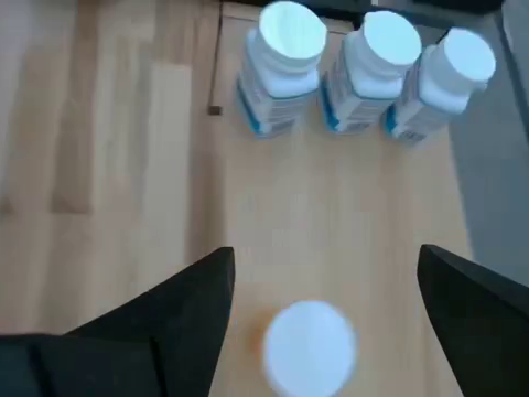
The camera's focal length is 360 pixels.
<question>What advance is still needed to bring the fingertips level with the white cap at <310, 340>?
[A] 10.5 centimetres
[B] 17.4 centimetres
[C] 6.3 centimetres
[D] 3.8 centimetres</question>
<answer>[D]</answer>
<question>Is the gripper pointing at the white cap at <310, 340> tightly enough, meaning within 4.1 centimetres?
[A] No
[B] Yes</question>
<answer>[A]</answer>
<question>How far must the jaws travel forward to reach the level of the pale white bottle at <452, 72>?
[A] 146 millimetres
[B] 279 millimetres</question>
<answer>[A]</answer>
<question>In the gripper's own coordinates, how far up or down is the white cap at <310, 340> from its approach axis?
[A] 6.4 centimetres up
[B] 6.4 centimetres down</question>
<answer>[B]</answer>
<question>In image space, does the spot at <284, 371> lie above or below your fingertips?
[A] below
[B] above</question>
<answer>[A]</answer>
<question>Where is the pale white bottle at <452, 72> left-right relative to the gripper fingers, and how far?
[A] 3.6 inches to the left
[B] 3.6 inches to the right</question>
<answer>[B]</answer>
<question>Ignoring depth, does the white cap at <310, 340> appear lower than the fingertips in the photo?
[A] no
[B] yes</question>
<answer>[B]</answer>
